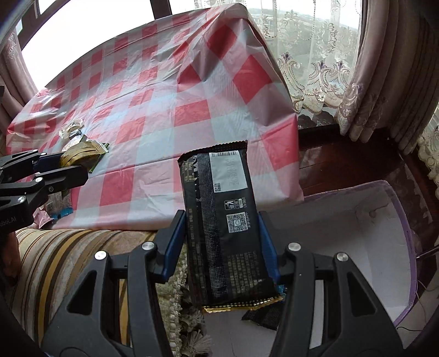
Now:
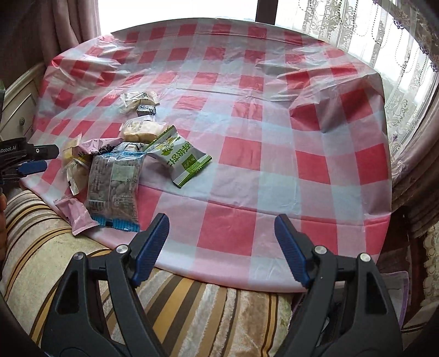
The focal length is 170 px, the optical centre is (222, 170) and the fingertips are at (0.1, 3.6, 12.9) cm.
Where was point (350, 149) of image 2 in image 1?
[228, 80]
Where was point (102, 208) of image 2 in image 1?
[53, 207]
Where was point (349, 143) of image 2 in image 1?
[226, 76]
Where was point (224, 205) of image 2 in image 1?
[114, 171]
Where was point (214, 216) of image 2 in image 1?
[108, 181]
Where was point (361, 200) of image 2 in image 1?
[252, 117]
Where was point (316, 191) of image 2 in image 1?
[193, 130]
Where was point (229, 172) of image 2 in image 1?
[120, 147]
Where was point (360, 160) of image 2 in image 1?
[238, 83]
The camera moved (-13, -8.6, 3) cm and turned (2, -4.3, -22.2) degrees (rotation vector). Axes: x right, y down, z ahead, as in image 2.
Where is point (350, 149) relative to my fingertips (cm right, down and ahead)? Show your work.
Same point in image 1: (228, 80)
Lens distortion: too large to triangulate
Depth by eye ≈ 21.8 cm
Right of the camera ≈ 21.1 cm
Down from the camera ≈ -3.4 cm
Offset = (right, down, depth) - fingertips = (21.1, -3.4, 21.8) - (0.1, 3.6, 12.9) = (21.0, -7.0, 8.9) cm
Is that point where the fingertips would close? no
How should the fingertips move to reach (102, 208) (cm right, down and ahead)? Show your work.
Same point in image 1: (53, 207)
Lens distortion: too large to triangulate
Depth by eye ≈ 15.5 cm
Right of the camera ≈ -13.8 cm
Down from the camera ≈ 4.3 cm
Offset = (right, down, depth) - fingertips = (-13.8, 4.3, 15.5) - (0.1, 3.6, 12.9) = (-13.9, 0.7, 2.6) cm
Is that point where the fingertips would close? no
